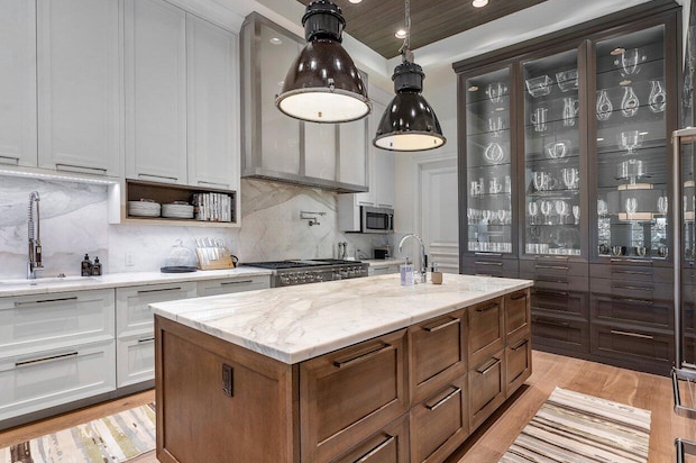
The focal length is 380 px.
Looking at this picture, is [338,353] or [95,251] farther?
[95,251]

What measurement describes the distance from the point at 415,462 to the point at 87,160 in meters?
3.00

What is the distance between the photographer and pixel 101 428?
7.83 ft

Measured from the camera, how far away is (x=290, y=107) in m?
2.13

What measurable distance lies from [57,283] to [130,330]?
0.58m

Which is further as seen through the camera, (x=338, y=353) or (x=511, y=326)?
(x=511, y=326)

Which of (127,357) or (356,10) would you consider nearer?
(127,357)

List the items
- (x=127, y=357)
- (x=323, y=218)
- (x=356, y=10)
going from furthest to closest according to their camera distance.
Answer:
(x=323, y=218)
(x=356, y=10)
(x=127, y=357)

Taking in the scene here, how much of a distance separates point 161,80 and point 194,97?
12.1 inches

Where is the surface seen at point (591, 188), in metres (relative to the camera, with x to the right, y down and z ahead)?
(2.33, -0.41, 3.66)

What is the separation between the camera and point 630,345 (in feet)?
11.3

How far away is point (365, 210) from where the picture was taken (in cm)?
529

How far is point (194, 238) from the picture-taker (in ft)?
12.5

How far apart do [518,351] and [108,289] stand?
2984 mm

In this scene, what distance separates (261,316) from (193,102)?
2625mm

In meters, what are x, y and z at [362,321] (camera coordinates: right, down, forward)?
(0.06, 0.36, 1.54)

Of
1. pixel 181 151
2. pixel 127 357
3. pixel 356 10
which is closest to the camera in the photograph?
pixel 127 357

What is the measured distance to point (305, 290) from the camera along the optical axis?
7.64ft

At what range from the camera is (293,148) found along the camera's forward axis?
424 cm

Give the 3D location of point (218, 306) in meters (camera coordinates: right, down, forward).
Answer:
(-0.63, 0.36, 1.85)

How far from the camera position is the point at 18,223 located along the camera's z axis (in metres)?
2.83

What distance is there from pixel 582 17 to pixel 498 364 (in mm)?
3437

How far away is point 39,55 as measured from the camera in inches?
105
